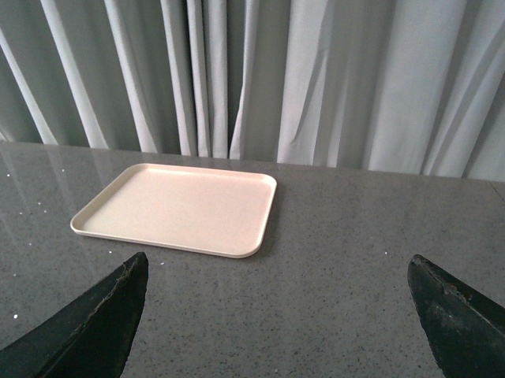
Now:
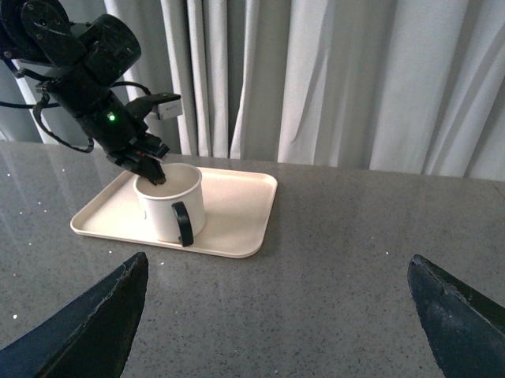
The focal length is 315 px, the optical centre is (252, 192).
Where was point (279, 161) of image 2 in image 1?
[279, 161]
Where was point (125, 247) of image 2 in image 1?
[125, 247]
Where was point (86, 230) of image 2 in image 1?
[86, 230]
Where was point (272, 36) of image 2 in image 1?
[272, 37]
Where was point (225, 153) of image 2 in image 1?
[224, 154]
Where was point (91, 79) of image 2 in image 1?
moved
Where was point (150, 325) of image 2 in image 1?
[150, 325]
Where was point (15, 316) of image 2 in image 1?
[15, 316]
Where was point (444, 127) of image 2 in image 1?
[443, 128]
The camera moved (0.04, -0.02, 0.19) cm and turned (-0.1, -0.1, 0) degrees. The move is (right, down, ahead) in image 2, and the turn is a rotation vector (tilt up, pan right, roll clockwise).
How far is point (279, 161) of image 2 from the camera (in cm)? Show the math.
In image 1: (279, 161)
Lens distortion: small
Without the rotation = (279, 161) rotated by (0.1, 0.1, 0) degrees = (280, 160)
Disparity in x = 280 - 279 = 1 px, too small to triangulate
Depth ≈ 67.7 cm
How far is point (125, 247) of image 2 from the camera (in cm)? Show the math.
In image 1: (125, 247)
Lens distortion: small
Without the rotation = (125, 247) rotated by (0.1, 0.1, 0) degrees = (126, 246)
Disparity in x = 126 - 125 = 1 px, too small to triangulate
Depth ≈ 45.5 cm
